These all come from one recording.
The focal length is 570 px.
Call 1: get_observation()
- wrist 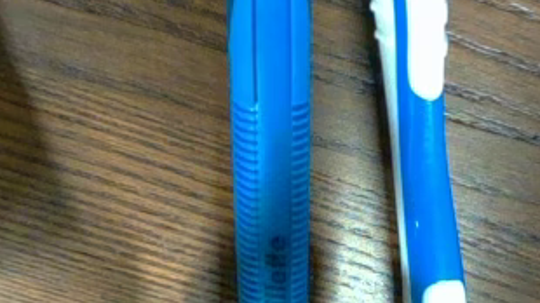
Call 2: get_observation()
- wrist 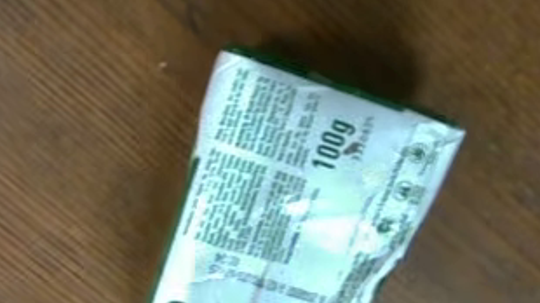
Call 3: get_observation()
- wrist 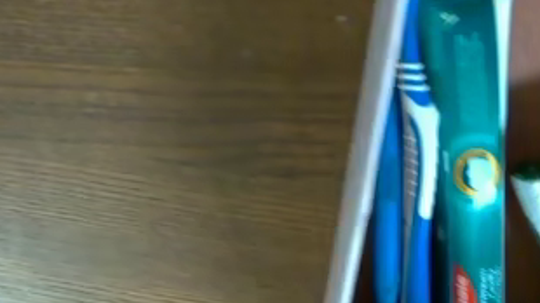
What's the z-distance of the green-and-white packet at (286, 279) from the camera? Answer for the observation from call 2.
The photo places the green-and-white packet at (286, 279) at a depth of 4.8 in.
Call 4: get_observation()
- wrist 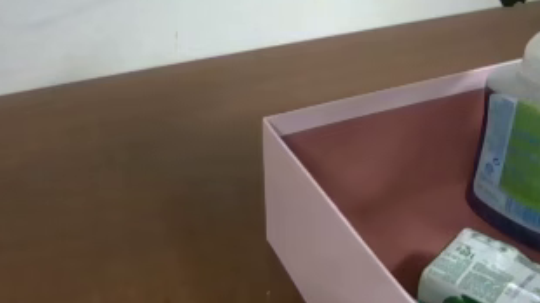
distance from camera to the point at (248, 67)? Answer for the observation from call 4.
From the look of it, the point at (248, 67) is 24.5 in from the camera.
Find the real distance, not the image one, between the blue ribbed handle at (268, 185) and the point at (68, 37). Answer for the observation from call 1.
The estimated distance from the point at (68, 37) to the blue ribbed handle at (268, 185) is 1.4 in.
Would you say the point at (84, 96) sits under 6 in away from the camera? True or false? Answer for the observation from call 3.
false
